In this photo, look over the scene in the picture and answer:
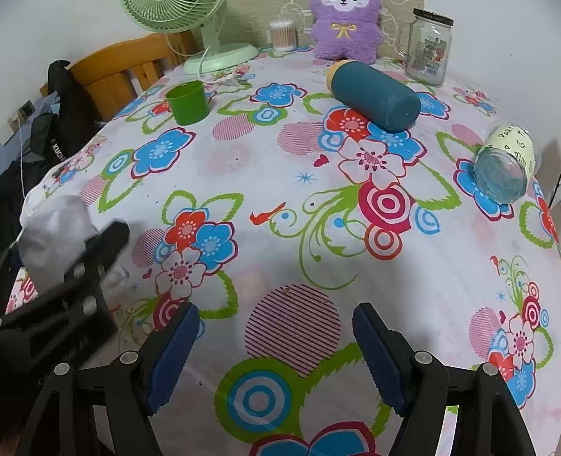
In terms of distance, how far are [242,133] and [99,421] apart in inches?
12.03

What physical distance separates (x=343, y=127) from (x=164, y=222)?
208 mm

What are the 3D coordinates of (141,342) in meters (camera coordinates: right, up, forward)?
(-0.097, -0.079, 0.144)

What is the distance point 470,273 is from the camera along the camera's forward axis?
0.149 m

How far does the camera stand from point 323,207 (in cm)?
19.4

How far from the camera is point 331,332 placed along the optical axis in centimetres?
14.1

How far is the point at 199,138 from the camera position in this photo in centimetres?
27.3

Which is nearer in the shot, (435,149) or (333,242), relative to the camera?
(333,242)

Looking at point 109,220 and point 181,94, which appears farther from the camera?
point 181,94

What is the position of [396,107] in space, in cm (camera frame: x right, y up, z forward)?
(11.8, 12.3, 21.7)

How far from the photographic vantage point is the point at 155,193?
22.7 cm

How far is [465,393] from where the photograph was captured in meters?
0.052

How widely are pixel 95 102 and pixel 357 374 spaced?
113.9 centimetres

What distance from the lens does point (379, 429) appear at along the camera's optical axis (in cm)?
10.1

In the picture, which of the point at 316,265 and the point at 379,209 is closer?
the point at 316,265

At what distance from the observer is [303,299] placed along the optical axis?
0.155m

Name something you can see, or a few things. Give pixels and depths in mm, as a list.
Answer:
- green cup [188, 102]: 274 mm

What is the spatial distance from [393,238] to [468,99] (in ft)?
1.240
